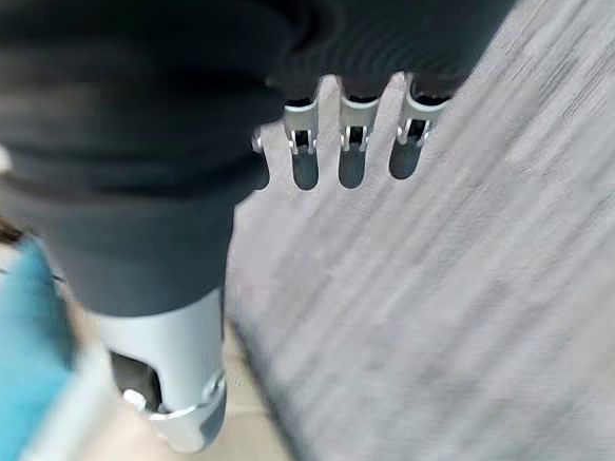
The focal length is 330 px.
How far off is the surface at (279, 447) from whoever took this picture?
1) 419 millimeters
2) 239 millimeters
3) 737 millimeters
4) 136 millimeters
3
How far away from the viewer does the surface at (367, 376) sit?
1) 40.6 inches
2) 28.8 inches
2
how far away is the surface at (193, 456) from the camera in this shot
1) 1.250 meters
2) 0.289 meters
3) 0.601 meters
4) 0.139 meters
3
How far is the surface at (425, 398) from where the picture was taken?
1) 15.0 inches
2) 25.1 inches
2
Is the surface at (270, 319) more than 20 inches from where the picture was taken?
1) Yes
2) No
1
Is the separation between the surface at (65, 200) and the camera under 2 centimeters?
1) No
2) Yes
1
